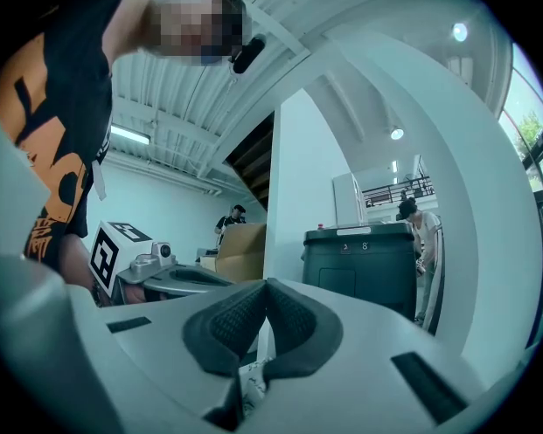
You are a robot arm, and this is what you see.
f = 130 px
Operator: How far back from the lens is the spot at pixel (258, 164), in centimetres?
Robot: 224.7
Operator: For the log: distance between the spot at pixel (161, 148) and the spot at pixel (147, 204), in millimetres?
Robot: 1624
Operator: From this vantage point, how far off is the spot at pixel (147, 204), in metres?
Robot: 2.724
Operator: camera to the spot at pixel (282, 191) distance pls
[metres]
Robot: 0.899
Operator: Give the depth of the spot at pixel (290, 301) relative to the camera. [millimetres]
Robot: 80
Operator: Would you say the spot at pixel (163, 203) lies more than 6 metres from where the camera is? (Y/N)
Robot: N
